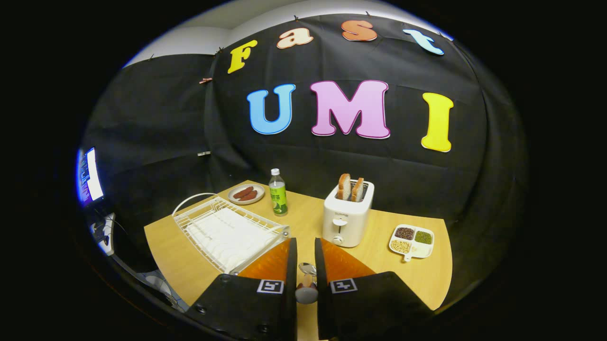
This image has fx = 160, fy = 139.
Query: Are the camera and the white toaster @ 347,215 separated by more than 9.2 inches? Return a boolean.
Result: True
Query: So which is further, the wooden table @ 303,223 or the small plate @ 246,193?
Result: The small plate
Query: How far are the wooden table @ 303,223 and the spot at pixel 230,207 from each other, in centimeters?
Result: 34.1 centimeters
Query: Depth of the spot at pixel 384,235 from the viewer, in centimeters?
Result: 44.3 centimeters
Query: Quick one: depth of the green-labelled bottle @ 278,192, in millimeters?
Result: 540 millimeters
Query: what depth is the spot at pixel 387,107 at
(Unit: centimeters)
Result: 51.5 centimeters
